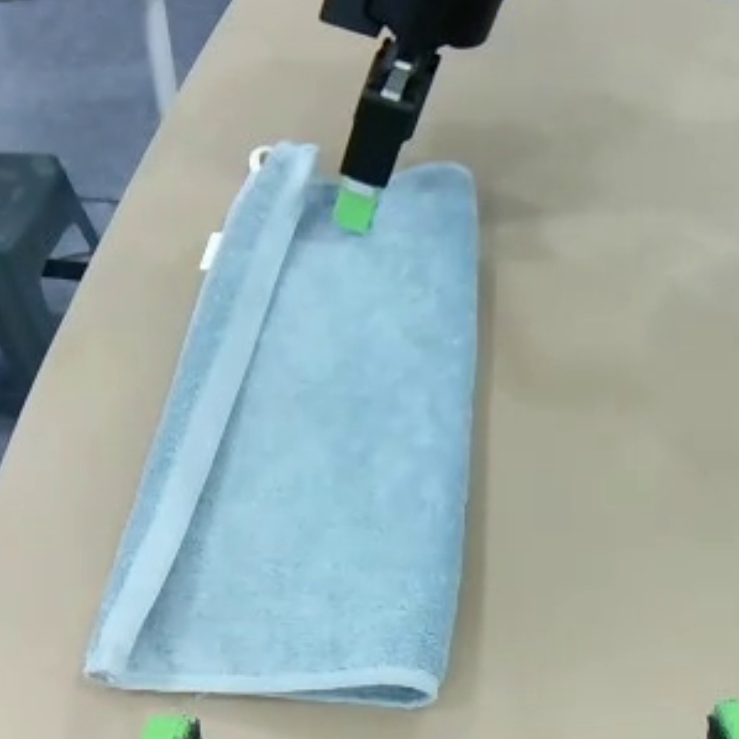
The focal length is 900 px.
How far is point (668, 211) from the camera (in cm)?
55.7
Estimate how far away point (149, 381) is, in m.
0.46
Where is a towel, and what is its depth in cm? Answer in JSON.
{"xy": [290, 557], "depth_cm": 40.4}
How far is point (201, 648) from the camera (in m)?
0.38
